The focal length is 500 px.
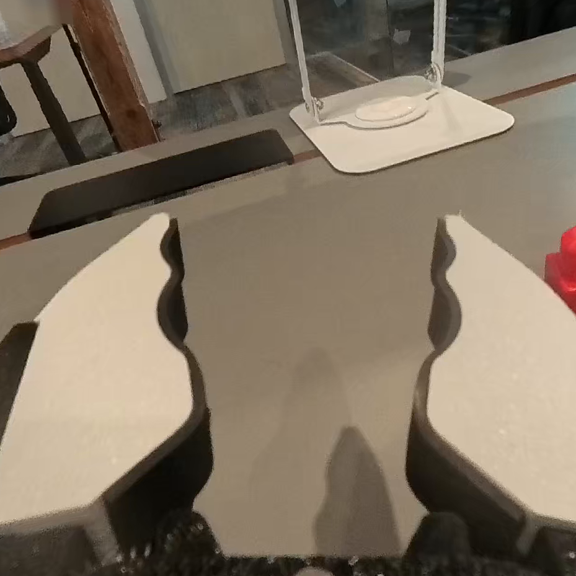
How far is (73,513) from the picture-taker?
0.06 m

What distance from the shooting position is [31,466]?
6.9cm

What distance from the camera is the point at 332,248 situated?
1.093 ft

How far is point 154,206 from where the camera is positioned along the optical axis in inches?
17.84

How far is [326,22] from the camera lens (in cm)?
381.7

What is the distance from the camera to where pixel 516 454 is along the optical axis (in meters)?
0.07

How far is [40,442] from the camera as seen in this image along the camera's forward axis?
7.2cm

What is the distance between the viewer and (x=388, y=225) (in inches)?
13.41

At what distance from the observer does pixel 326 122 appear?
510 millimetres
